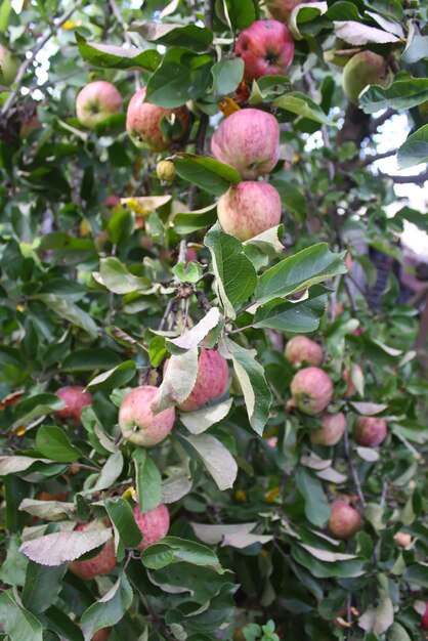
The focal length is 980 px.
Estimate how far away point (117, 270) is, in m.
1.01
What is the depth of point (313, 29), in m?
1.02
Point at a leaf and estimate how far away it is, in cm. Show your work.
Location: (230, 269)
Opposite edges: (217, 223), (234, 316)
Span in pixels = sqrt((234 - 217)^2 + (316 - 223)^2) = 95 px
Real span ≈ 8.1 cm
Distance = focal length * real span / span in pixels = 980 * 8.1 / 95 = 83.6 cm
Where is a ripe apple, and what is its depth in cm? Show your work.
Location: (248, 142)
Opposite edges: (223, 120), (273, 166)
Span in pixels = sqrt((273 - 223)^2 + (166 - 120)^2) = 68 px
Real span ≈ 6.8 cm
Distance = focal length * real span / span in pixels = 980 * 6.8 / 68 = 98.0 cm
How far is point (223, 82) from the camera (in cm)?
96.3
